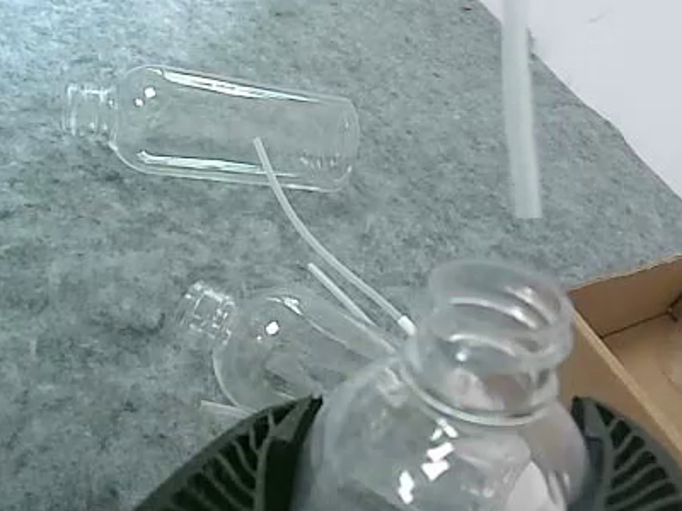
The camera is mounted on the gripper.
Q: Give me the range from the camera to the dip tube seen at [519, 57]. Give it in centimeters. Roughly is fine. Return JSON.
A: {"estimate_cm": 55}
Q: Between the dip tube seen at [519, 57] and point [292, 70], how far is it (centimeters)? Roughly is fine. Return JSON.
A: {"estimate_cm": 21}
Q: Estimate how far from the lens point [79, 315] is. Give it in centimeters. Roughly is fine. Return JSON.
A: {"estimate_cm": 25}
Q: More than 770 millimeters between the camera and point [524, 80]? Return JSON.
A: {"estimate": false}
